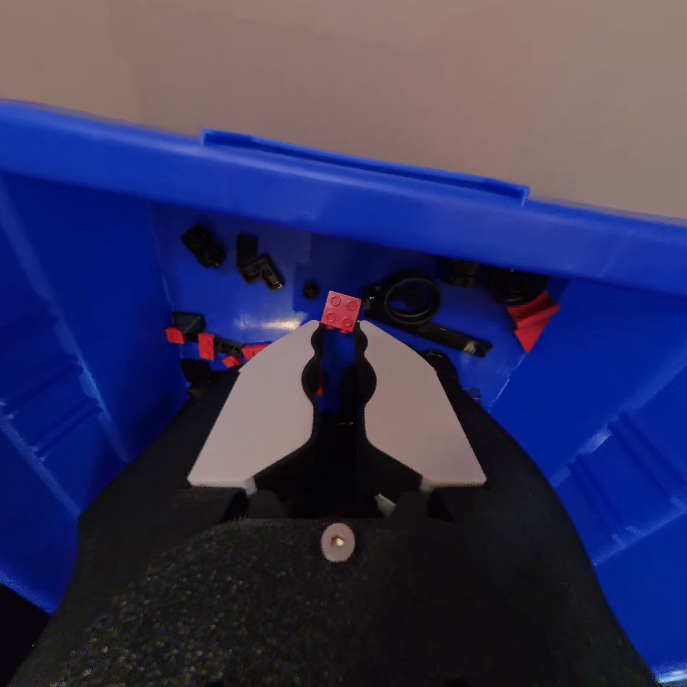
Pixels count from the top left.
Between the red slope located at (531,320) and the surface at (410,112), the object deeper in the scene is the red slope located at (531,320).
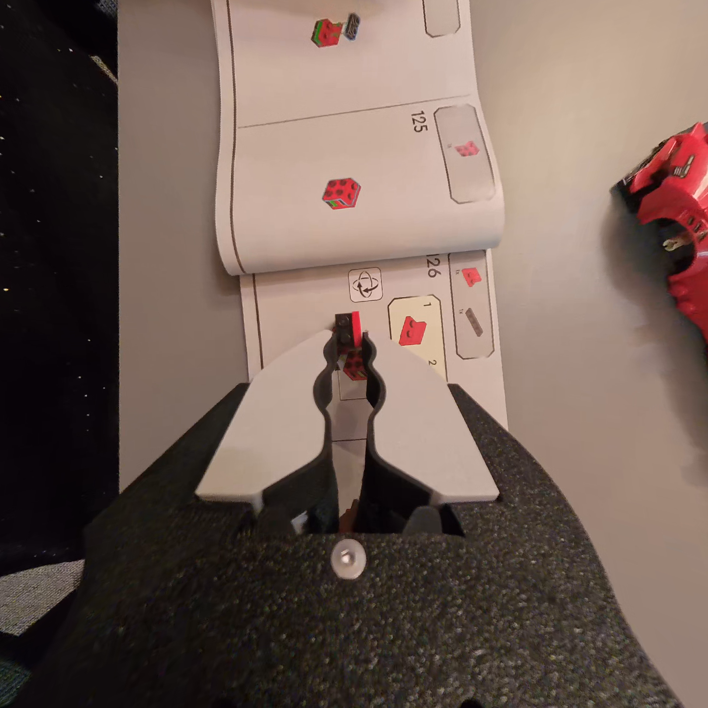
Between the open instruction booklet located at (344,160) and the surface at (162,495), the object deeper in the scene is the open instruction booklet located at (344,160).
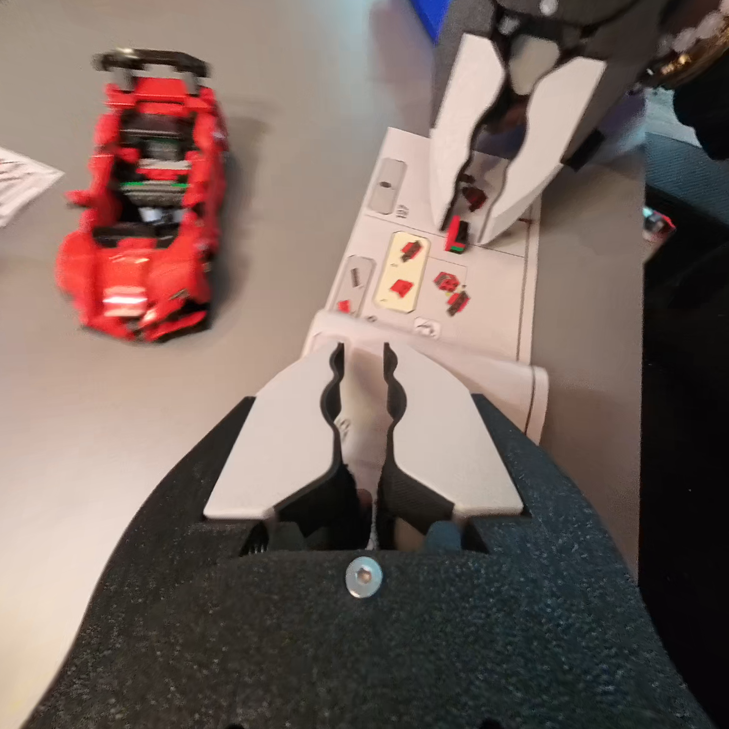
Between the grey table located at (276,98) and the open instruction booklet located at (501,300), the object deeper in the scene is the grey table.
